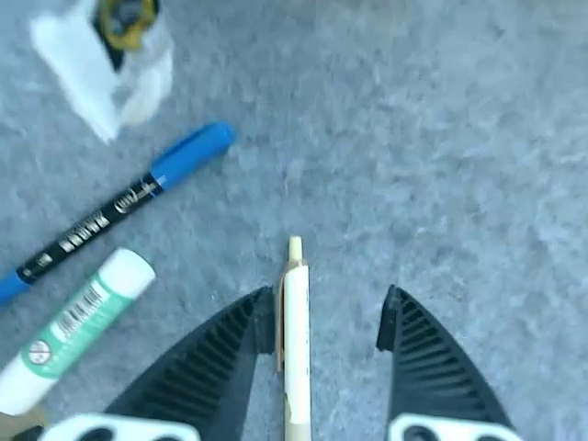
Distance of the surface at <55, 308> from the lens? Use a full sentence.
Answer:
The camera is separated from the surface at <55, 308> by 192 mm.
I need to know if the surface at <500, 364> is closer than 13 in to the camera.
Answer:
Yes
